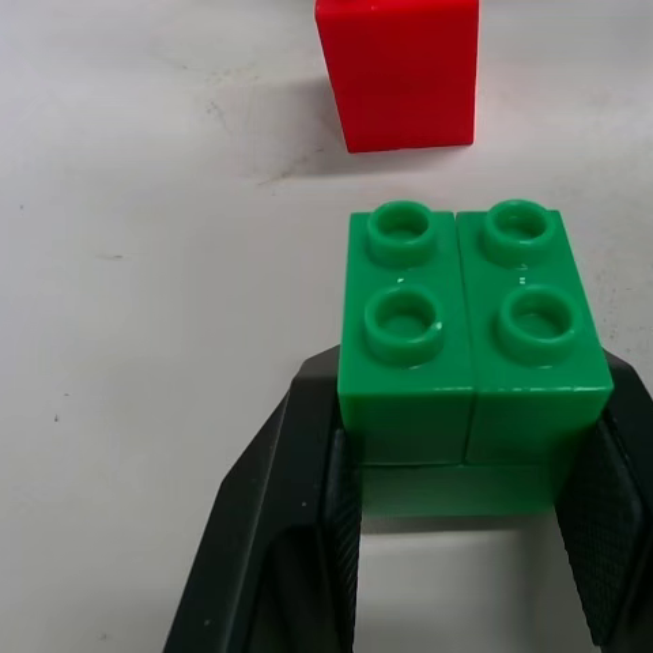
(1) Which one is less deep in the scene, the green cube at (404, 350) or the red cube at (397, 55)?
Solution: the green cube
(2) How long is the green cube at (404, 350), as best you can tell?
Solution: 3.8 cm
(3) Does the green cube at (404, 350) stretch wider than 3.3 cm? True or false?
Solution: false
